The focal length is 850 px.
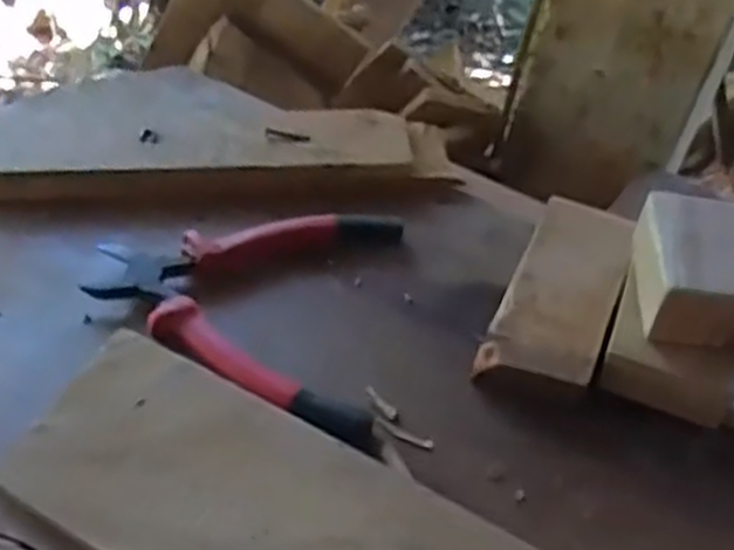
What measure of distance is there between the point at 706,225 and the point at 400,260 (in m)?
0.17

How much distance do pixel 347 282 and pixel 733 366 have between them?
0.701ft

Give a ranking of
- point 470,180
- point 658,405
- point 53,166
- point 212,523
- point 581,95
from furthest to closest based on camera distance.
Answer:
point 581,95
point 470,180
point 53,166
point 658,405
point 212,523

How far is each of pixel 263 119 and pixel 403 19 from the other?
1.615ft

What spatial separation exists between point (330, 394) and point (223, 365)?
0.188 feet

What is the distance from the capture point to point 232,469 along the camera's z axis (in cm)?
39.7

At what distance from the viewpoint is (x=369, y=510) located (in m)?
0.39

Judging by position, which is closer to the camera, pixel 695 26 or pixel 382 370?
pixel 382 370

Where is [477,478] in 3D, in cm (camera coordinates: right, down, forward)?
(5.4, 10.0, 41.8)

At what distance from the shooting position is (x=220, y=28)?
0.67m

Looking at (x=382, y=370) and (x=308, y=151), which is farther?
(x=308, y=151)

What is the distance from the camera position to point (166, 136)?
0.55 metres

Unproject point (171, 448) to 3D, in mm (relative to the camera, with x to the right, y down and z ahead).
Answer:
(-93, 82, 403)

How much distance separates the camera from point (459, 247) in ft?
1.71

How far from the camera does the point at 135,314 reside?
47.6 centimetres

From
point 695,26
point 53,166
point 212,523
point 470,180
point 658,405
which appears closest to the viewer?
point 212,523

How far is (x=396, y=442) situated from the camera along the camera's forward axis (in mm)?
424

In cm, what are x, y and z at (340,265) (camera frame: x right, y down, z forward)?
(-1.6, -0.6, 50.6)

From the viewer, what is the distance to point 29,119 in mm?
548

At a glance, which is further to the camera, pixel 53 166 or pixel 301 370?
pixel 53 166

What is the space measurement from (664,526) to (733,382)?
8.8 centimetres

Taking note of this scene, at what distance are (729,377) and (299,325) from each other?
22.7cm

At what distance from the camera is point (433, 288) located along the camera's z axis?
0.50 meters
